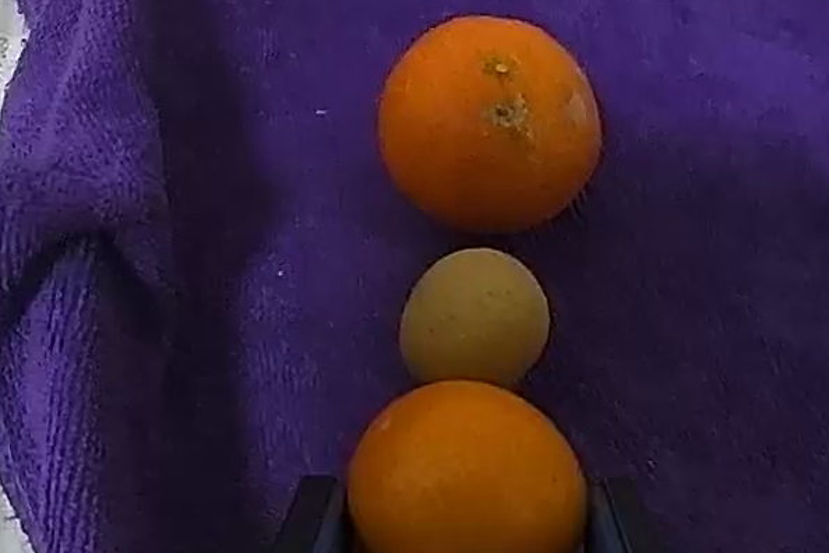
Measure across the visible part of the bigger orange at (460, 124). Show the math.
True size: about 4.0 cm
Edges: (378, 124), (600, 124)
Size in pixels = 600 - 378 = 222 px
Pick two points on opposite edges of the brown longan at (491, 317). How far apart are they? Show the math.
True size: about 2.4 cm
Edges: (403, 313), (550, 321)
Size in pixels = sqrt((550 - 403)^2 + (321 - 313)^2) = 147 px
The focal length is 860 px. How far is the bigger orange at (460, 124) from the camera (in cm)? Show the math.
Depth = focal length * true size / size in pixels = 860 * 4.0 / 222 = 15.5 cm
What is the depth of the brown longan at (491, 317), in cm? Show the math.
Depth = focal length * true size / size in pixels = 860 * 2.4 / 147 = 14.0 cm
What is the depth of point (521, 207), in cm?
15.2
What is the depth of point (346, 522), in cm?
11.5
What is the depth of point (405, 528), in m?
0.108
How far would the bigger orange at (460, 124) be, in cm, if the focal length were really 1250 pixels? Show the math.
Depth = focal length * true size / size in pixels = 1250 * 4.0 / 222 = 22.5 cm
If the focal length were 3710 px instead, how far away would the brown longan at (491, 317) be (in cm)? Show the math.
Depth = focal length * true size / size in pixels = 3710 * 2.4 / 147 = 60.6 cm
